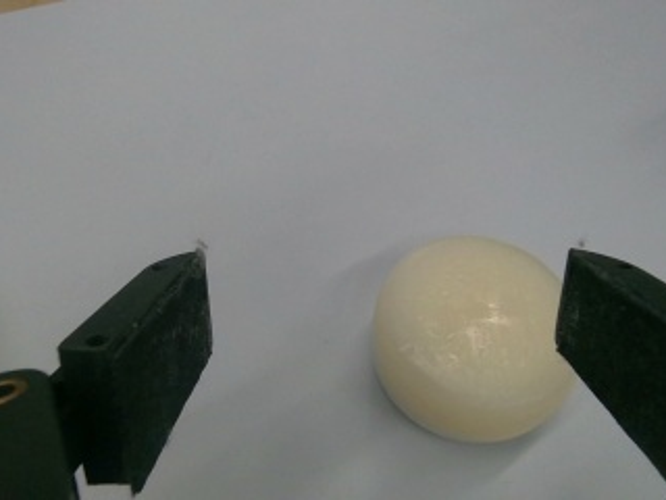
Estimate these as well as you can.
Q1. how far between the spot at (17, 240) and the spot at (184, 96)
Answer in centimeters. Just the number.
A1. 11.3

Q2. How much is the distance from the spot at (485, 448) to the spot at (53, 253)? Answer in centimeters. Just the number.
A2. 18.5

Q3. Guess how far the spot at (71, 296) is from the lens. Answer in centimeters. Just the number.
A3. 17.8

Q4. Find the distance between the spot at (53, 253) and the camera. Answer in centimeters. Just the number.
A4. 19.0

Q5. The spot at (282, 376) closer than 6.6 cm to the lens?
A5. Nope.

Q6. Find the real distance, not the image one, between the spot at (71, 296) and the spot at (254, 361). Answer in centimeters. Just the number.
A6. 7.9

